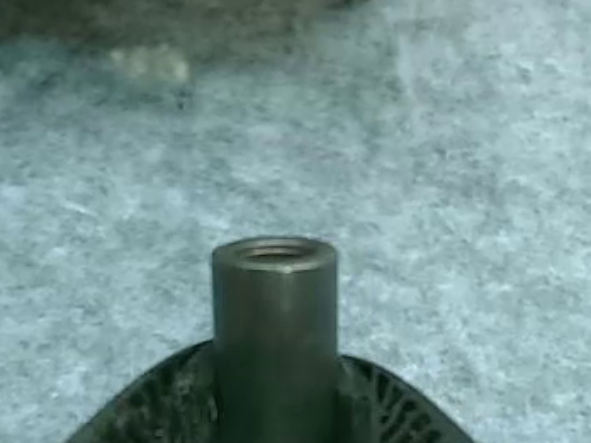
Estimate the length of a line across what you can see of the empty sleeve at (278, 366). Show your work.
Actual span ≈ 1.8 cm
Edge pixels: (215, 368), (339, 365)
Span in the image = √((339 - 215)² + (368 - 365)²) = 124 px
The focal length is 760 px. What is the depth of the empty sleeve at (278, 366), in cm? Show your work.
Distance from the camera = focal length · actual span / span in the image = 760 · 1.8 / 124 = 11.0 cm
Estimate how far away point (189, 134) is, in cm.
16.6
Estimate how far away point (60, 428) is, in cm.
15.7
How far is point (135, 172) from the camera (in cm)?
16.5
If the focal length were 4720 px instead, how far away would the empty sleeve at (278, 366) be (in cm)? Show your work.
Distance from the camera = focal length · actual span / span in the image = 4720 · 1.8 / 124 = 68.5 cm
